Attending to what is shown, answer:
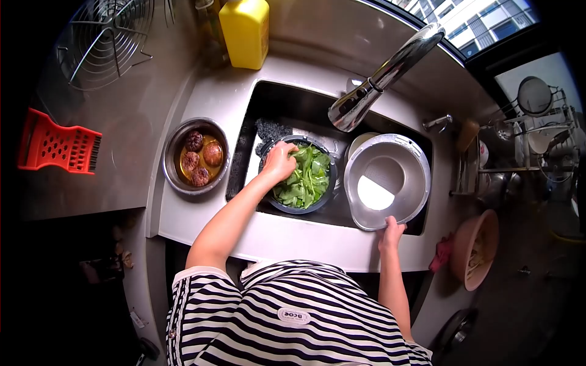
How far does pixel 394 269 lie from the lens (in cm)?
39.2

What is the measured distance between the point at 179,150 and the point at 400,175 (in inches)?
24.73

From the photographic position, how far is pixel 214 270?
0.226 meters

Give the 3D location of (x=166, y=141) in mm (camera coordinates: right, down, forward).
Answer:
(-322, -117, 346)

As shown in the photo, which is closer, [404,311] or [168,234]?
[404,311]

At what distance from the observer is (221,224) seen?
0.318m

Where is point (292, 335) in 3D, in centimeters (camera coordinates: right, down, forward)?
(-1.2, 15.5, 15.8)

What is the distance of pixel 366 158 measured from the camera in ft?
1.852

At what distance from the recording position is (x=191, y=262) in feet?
0.888

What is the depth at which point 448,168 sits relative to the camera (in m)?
0.551

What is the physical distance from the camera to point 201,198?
411 mm

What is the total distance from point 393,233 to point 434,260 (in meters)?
0.311

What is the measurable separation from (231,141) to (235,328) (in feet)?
1.325

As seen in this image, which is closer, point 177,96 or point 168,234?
point 177,96

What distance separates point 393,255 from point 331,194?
266 millimetres

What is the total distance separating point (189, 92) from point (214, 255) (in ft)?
1.401

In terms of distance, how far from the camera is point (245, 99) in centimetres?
43.0

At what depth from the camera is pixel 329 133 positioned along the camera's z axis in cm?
75.6

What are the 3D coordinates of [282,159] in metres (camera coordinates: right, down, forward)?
(-0.048, -0.071, 0.414)

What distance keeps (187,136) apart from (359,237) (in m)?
0.514
